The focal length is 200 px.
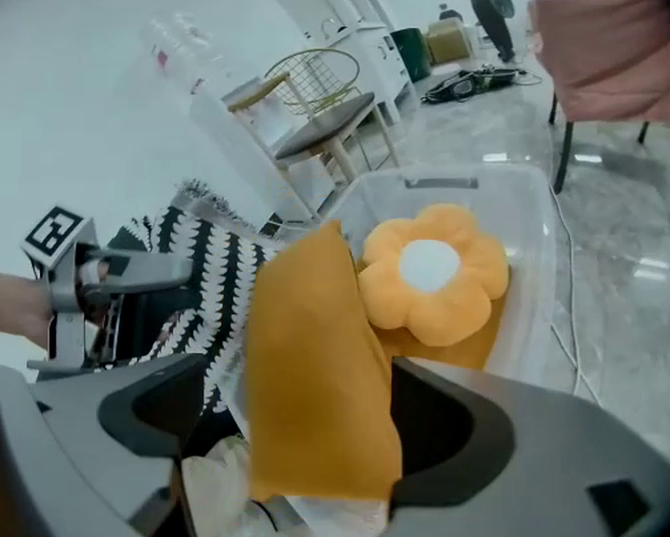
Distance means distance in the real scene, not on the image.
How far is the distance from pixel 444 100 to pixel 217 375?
2094 mm

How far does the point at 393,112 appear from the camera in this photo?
1341 mm

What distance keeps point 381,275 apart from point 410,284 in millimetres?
59

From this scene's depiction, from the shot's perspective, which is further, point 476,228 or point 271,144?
point 271,144

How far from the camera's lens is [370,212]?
57.1 centimetres

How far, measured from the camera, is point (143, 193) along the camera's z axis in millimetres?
620

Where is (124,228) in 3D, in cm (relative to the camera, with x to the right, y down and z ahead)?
(-85.7, -16.1, 54.9)

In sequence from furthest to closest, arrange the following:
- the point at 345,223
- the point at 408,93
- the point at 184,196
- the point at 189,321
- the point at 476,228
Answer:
the point at 408,93
the point at 345,223
the point at 476,228
the point at 189,321
the point at 184,196

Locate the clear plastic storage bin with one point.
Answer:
(536, 271)

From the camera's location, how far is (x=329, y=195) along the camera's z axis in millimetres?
1139

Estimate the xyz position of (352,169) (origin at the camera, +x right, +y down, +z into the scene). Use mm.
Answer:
(63, -315, 615)

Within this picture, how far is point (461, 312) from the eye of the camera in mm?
310

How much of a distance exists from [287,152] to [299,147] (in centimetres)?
7.7

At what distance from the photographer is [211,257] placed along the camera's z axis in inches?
12.41

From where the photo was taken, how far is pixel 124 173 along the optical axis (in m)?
0.535

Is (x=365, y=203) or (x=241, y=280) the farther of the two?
(x=365, y=203)

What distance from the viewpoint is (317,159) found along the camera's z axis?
1.019 m

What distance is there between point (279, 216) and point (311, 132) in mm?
666
